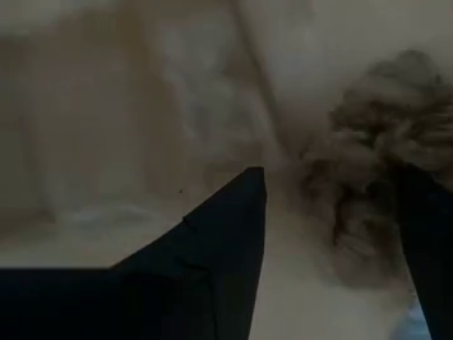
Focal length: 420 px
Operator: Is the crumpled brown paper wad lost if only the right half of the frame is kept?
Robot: No.
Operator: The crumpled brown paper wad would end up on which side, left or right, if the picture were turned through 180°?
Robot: Left.
